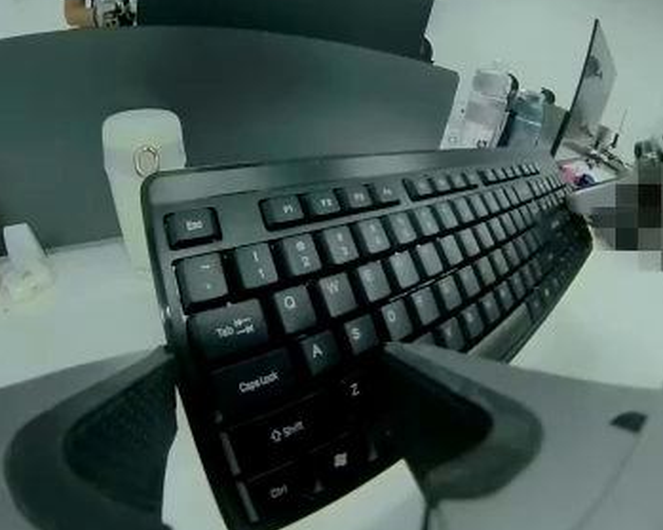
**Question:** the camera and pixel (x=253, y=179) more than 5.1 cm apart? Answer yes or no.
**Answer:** yes

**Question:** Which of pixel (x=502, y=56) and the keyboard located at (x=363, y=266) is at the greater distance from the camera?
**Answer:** pixel (x=502, y=56)

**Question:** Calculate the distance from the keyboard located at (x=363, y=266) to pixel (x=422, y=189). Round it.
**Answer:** 6 cm

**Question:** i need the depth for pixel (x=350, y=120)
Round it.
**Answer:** 38 cm

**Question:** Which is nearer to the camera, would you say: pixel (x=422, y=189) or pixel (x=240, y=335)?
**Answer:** pixel (x=240, y=335)

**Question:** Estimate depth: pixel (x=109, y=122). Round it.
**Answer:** 17 cm

